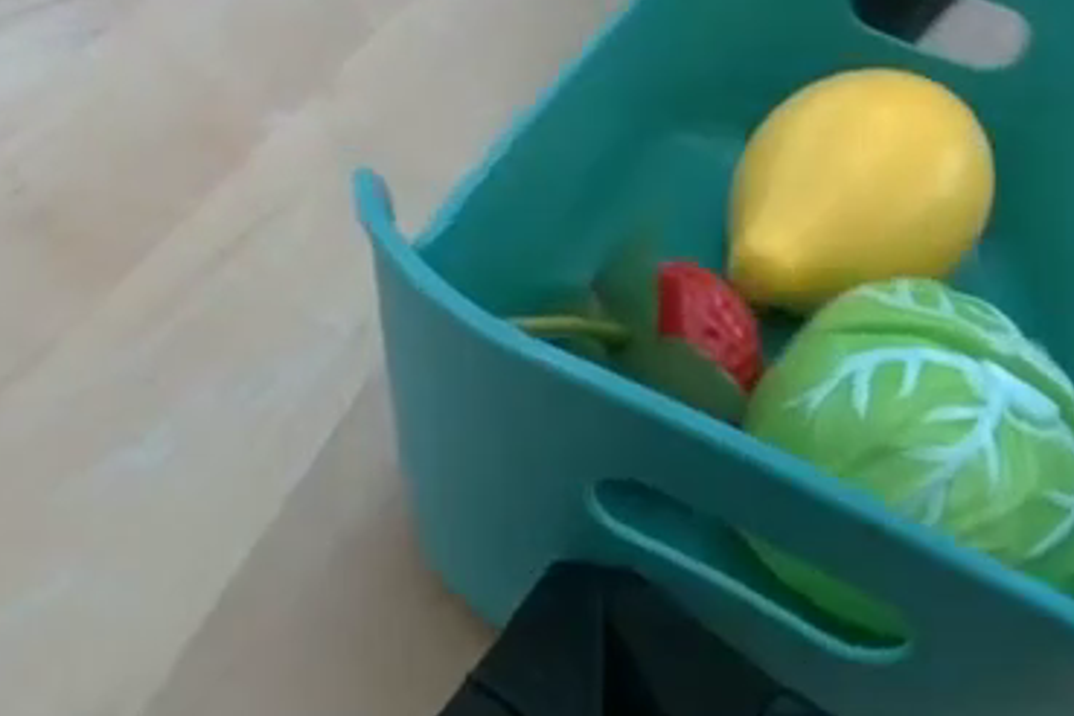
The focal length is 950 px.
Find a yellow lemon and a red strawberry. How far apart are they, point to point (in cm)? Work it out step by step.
Yellow lemon: at (865, 181), depth ≈ 15.5 cm
Red strawberry: at (711, 321), depth ≈ 13.6 cm
Gap in the image plane ≈ 3.9 cm
Depth gap = 15.5 − 13.6 = 1.9 cm
Straight-line distance = √(gap in the image plane² + depth gap²) = √(3.9² + 1.9²) = 4.3 cm
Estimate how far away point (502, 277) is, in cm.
14.3
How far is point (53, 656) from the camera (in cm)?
12.1
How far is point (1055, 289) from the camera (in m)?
0.166
